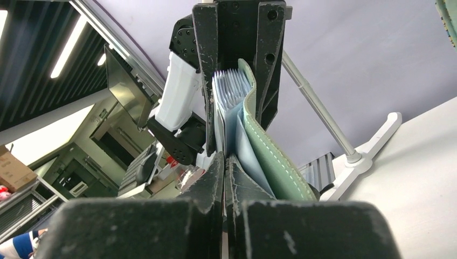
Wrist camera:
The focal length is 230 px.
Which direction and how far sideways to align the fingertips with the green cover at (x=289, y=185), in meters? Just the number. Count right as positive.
0.029

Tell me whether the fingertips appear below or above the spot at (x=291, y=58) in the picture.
below

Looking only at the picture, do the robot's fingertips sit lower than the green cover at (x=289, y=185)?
no

